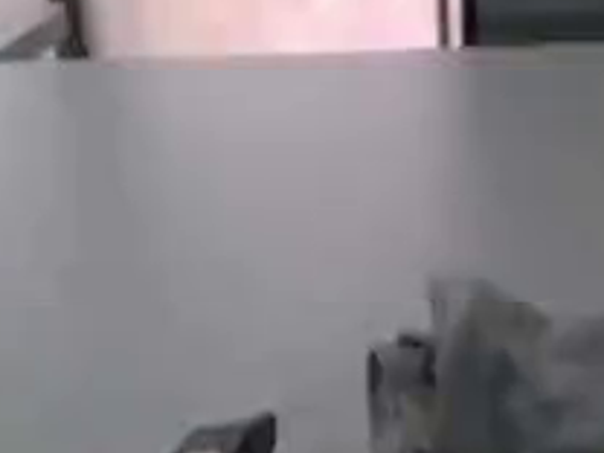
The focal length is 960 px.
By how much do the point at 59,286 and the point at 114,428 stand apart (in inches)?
3.81

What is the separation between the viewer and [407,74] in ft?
1.909

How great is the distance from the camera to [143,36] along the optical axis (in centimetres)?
184.6

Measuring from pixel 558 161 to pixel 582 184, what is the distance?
30 mm

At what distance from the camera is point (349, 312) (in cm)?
32.3

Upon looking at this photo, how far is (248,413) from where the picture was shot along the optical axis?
27.6cm

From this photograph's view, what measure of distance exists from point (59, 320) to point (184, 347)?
5.1 centimetres

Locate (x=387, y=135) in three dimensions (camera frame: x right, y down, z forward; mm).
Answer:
(44, -46, 481)

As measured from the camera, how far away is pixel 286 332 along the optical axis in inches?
12.40

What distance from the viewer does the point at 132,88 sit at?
58.5cm

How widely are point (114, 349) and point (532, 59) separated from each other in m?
0.374

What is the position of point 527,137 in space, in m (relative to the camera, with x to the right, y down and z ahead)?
(0.111, -0.044, 0.462)

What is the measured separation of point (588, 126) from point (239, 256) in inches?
8.18

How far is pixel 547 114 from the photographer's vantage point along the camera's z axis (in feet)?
1.613

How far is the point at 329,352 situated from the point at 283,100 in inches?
10.72

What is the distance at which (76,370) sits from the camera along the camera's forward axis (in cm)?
30.6

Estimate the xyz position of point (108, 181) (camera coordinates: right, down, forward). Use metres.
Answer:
(-0.086, -0.021, 0.449)

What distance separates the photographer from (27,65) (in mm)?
652
